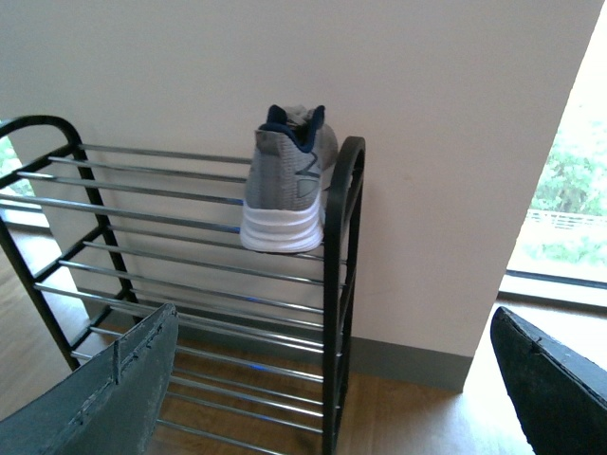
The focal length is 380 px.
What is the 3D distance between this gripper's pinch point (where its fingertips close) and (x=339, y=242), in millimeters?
262

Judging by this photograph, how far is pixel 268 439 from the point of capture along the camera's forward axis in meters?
0.739

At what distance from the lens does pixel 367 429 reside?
0.749 metres

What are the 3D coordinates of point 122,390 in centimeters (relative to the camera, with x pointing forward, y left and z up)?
(7.3, 3.5, -3.1)

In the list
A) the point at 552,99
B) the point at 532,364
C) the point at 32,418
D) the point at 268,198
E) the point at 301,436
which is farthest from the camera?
the point at 301,436

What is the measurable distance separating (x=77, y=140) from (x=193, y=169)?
0.622ft

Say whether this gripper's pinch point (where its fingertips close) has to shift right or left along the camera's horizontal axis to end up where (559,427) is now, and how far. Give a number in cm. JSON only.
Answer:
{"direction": "right", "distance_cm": 4.5}

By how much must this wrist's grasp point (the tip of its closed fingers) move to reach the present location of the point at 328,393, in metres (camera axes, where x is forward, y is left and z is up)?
(0.379, -0.024, -0.184)

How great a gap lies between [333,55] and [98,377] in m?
0.489

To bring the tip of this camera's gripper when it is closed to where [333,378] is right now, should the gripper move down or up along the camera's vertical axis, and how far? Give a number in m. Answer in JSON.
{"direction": "down", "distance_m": 0.159}

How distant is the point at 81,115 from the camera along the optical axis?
61.2cm

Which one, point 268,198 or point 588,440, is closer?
point 588,440

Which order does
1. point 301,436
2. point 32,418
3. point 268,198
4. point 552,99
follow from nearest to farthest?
point 32,418
point 268,198
point 552,99
point 301,436

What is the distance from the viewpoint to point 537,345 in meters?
0.082

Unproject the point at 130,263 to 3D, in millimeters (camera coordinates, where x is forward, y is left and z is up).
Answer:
(792, 365, -67)

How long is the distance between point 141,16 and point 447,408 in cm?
88.5

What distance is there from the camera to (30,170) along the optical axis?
540 mm

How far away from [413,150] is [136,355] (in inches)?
20.20

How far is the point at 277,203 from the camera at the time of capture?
334 mm

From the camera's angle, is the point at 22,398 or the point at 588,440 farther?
the point at 22,398

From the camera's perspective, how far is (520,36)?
0.434 meters

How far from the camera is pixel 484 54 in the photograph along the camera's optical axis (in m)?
0.451

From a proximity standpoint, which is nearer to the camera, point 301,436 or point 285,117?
point 285,117

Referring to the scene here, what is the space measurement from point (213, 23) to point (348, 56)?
7.11 inches

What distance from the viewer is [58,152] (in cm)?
58.1

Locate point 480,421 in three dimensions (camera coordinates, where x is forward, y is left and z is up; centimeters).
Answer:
(76.1, -35.9, -38.5)

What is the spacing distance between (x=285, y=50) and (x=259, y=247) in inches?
11.14
